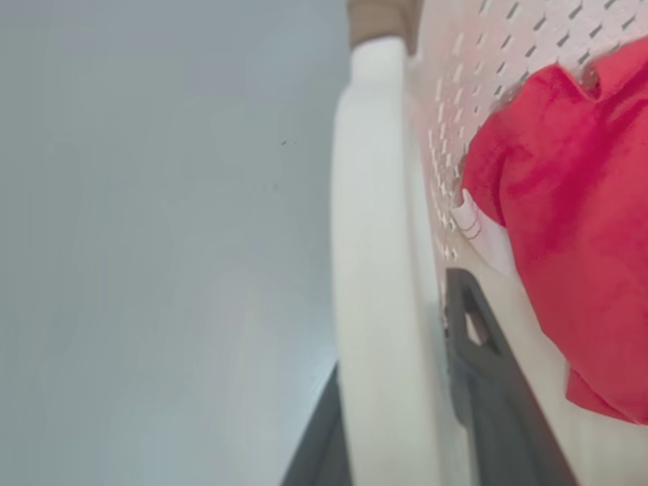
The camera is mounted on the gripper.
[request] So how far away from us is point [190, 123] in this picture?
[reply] around 33.9 cm
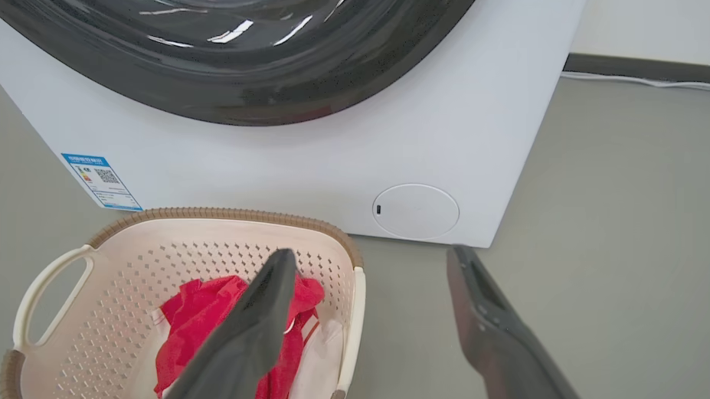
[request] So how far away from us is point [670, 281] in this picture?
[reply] around 48.6 cm
